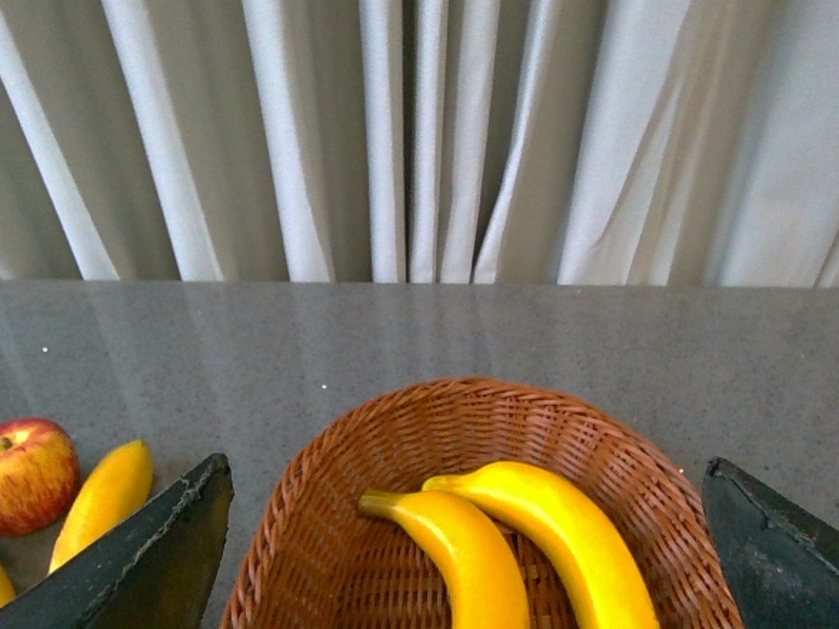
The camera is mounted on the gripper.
**If horizontal pixel positions are counted from the image's left edge, is the red apple's value larger or smaller than the gripper's?
[A] smaller
[B] larger**
A

**Would a sideways shift to the camera's left take the gripper toward or away from the red apple?
[A] away from
[B] toward**
B

